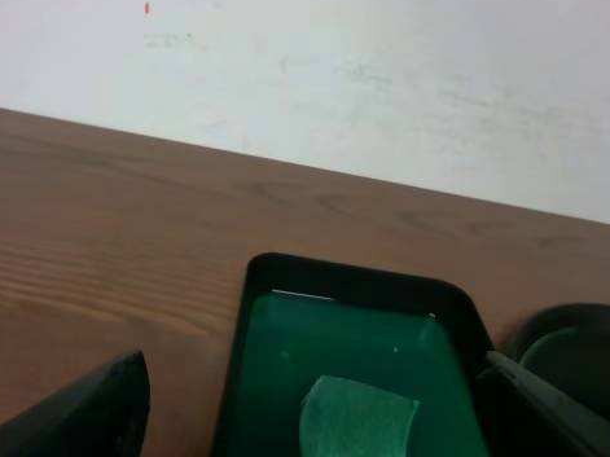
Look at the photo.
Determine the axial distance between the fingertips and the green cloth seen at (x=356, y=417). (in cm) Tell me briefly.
Still 10 cm.
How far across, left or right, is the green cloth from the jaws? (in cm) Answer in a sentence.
I'd say 3 cm to the right.
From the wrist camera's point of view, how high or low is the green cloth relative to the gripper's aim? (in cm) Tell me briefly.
Roughly 13 cm down.
